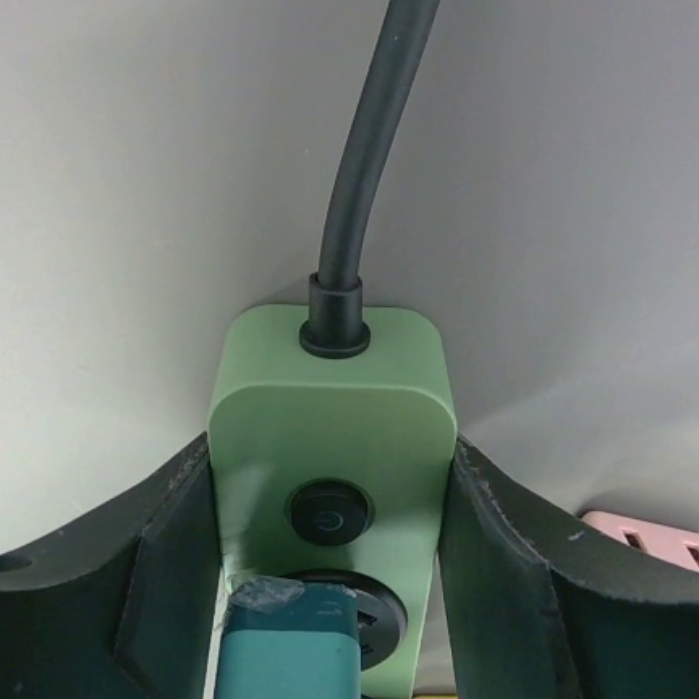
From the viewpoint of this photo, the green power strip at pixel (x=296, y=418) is 11.0 centimetres away.
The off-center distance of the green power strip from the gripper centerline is 0.6 centimetres left.
